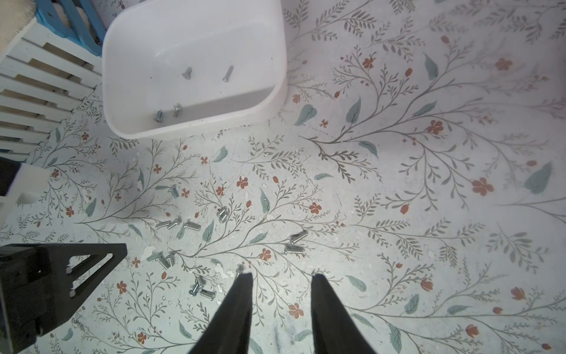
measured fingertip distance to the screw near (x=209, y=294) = 0.240 meters.
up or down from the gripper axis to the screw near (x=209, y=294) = Down.
